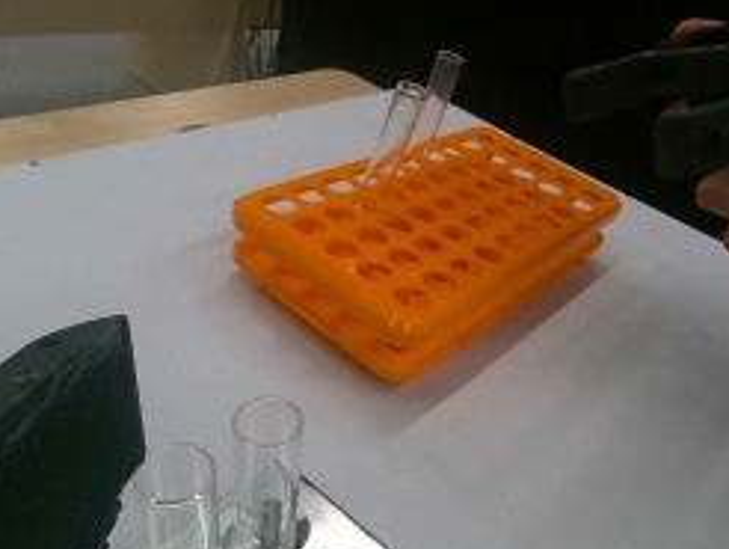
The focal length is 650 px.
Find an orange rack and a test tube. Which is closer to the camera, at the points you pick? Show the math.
Orange rack: at (404, 259), depth ≈ 32.3 cm
Test tube: at (268, 422), depth ≈ 14.2 cm
Compare the depths: 14.2 < 32.3
Answer: test tube
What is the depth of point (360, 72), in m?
1.475
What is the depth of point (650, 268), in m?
0.470
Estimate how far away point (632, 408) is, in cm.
34.4
